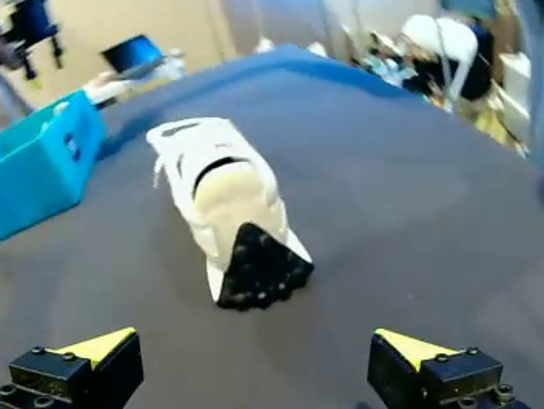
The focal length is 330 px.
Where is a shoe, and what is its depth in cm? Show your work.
Position in the image: (225, 199)
Edges: (188, 227), (277, 184)
Span in the image = √((277 - 188)² + (227 - 184)²) = 99 px
Actual span ≈ 7.4 cm
Depth = focal length · actual span / span in the image = 330 · 7.4 / 99 = 24.7 cm
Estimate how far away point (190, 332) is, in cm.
26.7
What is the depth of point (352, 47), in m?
2.06
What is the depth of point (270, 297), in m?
0.27
